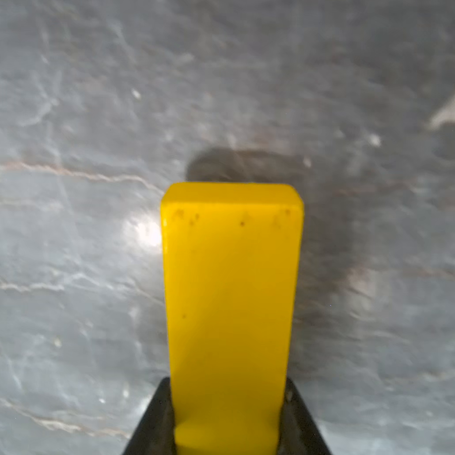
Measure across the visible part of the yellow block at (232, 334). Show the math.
Physical span ≈ 2.9 cm
Edges: (168, 334), (290, 334)
Apparent span = 290 − 168 = 122 px
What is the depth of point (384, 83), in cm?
6.4
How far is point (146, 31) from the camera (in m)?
0.066
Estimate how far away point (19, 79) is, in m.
0.073
